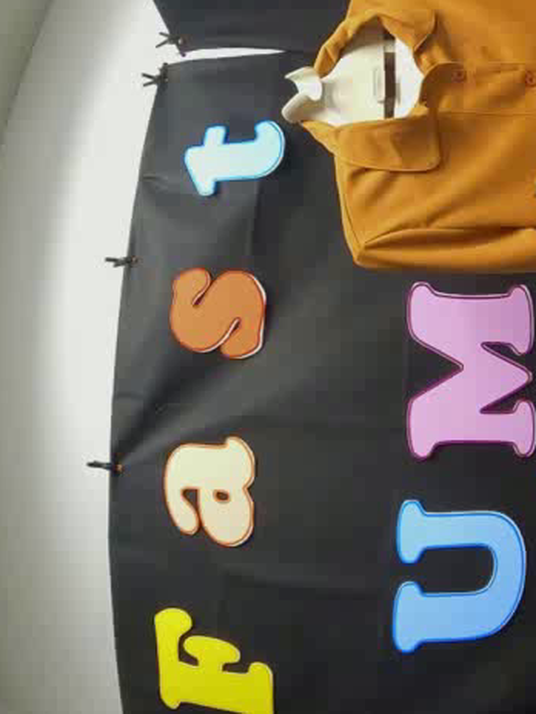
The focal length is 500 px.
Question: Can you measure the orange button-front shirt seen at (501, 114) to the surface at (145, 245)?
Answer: ~101.9 cm.

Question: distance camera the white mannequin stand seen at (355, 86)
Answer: ~49.8 cm.

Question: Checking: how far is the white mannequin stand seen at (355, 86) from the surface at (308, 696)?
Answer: ~110.1 cm.

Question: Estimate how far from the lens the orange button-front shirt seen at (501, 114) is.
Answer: ~41.9 cm.

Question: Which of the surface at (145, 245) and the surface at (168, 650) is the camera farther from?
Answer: The surface at (145, 245).

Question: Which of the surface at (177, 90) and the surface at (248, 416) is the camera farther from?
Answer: The surface at (177, 90).

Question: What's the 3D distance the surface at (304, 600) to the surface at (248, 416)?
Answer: ~40.8 cm.

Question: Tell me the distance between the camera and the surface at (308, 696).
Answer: ~89.5 cm.

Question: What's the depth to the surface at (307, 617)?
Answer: ~93.3 cm.

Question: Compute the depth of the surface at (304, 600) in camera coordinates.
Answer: ~94.2 cm.

